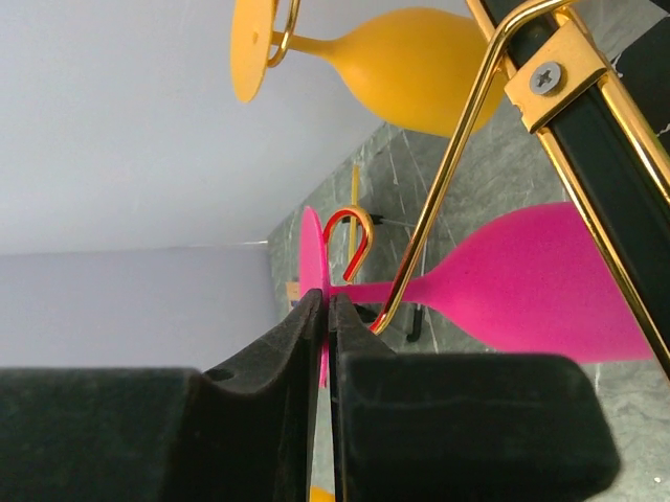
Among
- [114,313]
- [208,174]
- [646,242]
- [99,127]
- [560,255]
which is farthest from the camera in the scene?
[114,313]

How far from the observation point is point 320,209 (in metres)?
0.77

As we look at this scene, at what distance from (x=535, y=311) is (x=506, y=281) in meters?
0.02

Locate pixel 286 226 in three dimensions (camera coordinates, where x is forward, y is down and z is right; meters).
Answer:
(0.905, -0.048, -0.124)

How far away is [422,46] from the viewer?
0.25 meters

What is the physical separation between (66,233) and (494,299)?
2.666 feet

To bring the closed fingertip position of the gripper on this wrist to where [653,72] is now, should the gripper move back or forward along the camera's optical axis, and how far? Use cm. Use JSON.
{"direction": "forward", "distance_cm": 14.6}

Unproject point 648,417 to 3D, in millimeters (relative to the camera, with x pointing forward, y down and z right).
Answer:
(321, 134, 241)

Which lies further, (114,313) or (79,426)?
(114,313)

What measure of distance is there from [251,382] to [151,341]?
0.89m

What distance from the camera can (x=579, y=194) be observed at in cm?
9.1

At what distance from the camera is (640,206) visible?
8.1 centimetres

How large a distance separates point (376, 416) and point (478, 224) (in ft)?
1.49

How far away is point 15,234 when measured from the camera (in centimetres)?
71.0

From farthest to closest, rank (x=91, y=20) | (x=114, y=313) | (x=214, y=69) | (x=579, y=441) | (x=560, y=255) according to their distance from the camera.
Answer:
(x=114, y=313) → (x=214, y=69) → (x=91, y=20) → (x=560, y=255) → (x=579, y=441)

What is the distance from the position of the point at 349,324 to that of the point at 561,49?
0.08m

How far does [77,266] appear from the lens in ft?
2.71

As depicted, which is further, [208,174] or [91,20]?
[208,174]

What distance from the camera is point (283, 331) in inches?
3.99

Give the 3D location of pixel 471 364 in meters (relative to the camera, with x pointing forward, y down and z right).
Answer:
(0.034, 0.010, 0.011)

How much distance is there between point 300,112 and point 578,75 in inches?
19.29

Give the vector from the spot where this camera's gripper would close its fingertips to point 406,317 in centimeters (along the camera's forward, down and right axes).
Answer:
(41.5, 7.8, 9.1)

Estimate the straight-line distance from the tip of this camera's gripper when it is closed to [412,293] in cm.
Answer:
5.0

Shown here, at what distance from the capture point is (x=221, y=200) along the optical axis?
0.76 metres

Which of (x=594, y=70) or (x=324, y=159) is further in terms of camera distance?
(x=324, y=159)

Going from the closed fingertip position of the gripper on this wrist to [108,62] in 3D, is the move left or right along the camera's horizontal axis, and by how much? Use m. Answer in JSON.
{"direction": "left", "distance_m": 0.225}

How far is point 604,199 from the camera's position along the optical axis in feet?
0.28
